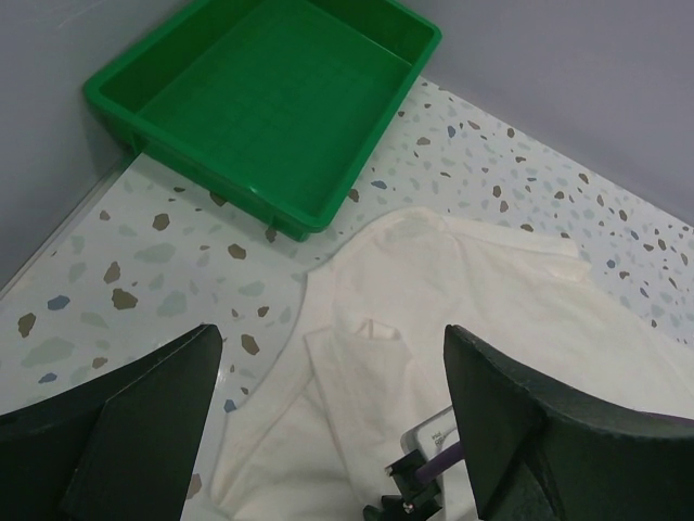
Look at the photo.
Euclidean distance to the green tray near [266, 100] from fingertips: 42.2 centimetres
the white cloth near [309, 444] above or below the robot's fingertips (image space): below
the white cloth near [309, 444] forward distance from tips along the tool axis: 4.3 centimetres
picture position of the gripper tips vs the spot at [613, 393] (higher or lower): higher
